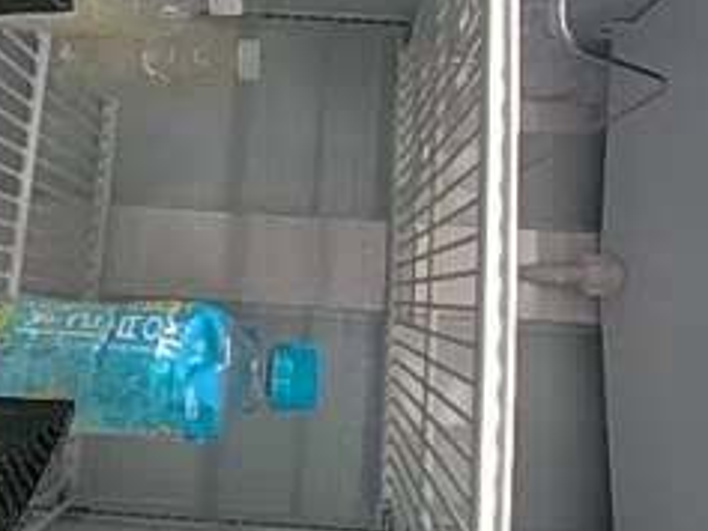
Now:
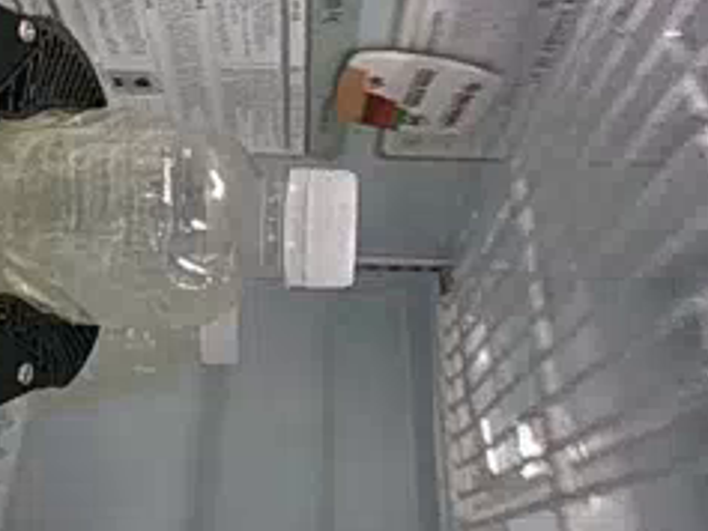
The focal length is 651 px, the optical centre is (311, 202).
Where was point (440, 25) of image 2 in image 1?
out of view
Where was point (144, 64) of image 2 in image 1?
out of view
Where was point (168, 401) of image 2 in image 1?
[211, 110]
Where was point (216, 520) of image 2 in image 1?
[244, 184]
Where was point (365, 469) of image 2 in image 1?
[342, 158]
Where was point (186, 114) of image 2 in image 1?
out of view
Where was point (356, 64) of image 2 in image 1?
out of view
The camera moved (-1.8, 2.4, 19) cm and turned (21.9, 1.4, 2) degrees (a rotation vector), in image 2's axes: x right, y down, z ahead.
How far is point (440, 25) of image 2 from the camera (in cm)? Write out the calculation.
Match in image 1: out of view, so can't triangulate
Estimated depth ≈ 26.0 cm
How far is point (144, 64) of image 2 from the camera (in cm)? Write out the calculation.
Match in image 1: out of view, so can't triangulate
Estimated depth ≈ 28.4 cm
